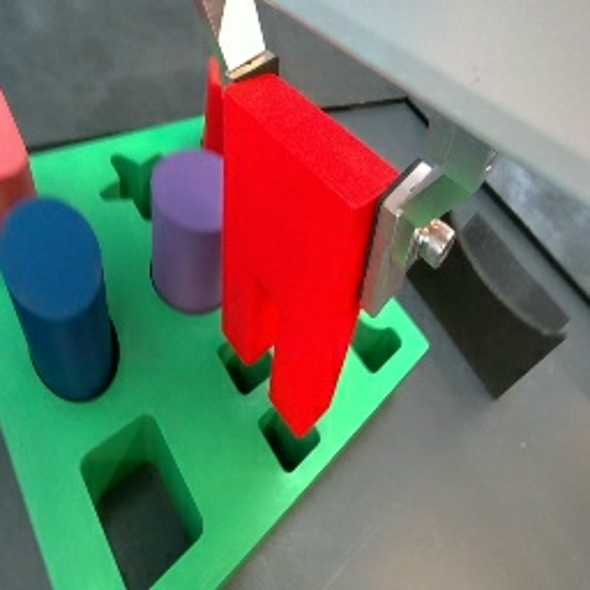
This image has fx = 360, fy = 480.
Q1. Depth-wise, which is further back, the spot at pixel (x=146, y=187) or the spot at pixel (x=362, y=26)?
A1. the spot at pixel (x=146, y=187)

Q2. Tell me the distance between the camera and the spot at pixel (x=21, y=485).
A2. 150 millimeters

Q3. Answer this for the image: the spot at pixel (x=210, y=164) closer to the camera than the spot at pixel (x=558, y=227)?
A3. yes

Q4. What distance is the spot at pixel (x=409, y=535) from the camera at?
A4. 238 millimeters

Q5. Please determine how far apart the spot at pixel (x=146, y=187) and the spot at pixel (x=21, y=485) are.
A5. 177 millimeters

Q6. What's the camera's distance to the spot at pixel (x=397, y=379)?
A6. 235 millimeters

